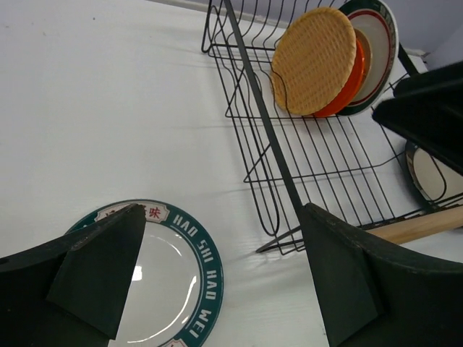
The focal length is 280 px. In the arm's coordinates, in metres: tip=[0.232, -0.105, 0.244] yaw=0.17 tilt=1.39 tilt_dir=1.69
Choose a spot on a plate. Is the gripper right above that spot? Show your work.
Plate: pixel (176, 292)
Where the gripper would land: (173, 276)
Offset right in the picture ~ 0.004 m
Offset up in the picture ~ -0.018 m
Picture right, in the arm's axes = (cos(yaw), sin(yaw)) = (cos(0.17), sin(0.17)) = (0.986, 0.169)
Picture up, in the arm's axes = (-sin(yaw), cos(yaw)) = (-0.169, 0.986)
Move = offset right * picture right + offset up * picture up = 0.004 * (0.986, 0.169) + (-0.018) * (-0.169, 0.986) = (0.007, -0.017) m
New position = tip + move = (0.232, -0.105) + (0.007, -0.017) = (0.239, -0.122) m
Distance to move = sqrt(0.007**2 + (-0.017)**2) = 0.018 m
Lined up (within 0.02 m)? 0.018 < 0.02, so yes
